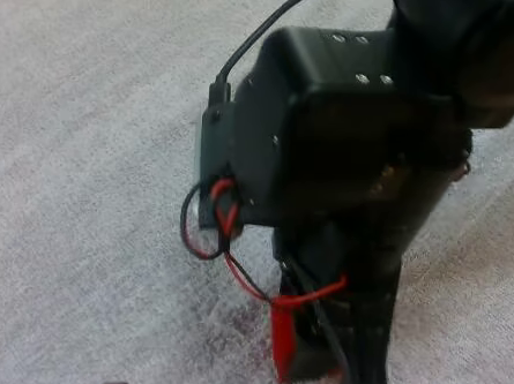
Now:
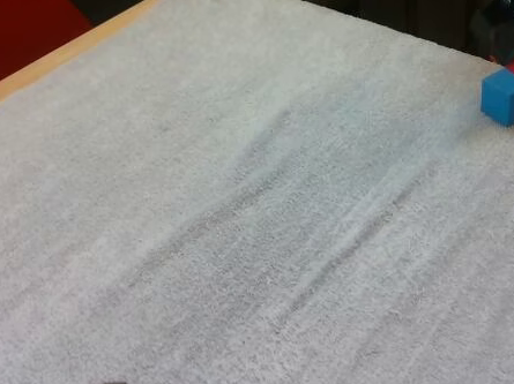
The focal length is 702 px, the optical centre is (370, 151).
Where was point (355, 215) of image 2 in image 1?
hidden
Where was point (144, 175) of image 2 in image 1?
[212, 18]
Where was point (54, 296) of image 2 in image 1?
[117, 124]
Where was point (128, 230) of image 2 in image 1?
[192, 69]
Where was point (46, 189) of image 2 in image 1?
[114, 19]
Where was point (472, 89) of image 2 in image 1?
out of view
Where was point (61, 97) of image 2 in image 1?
out of view
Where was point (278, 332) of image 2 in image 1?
hidden
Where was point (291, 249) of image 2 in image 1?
hidden
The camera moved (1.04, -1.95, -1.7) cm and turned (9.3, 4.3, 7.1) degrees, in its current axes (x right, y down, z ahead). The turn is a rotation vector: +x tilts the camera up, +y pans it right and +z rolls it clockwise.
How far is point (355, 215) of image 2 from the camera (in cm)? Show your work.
Same point in image 1: hidden, so can't triangulate
Depth: about 63.8 cm
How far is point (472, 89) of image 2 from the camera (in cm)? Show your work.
Same point in image 1: out of view, so can't triangulate
Depth: about 78.7 cm
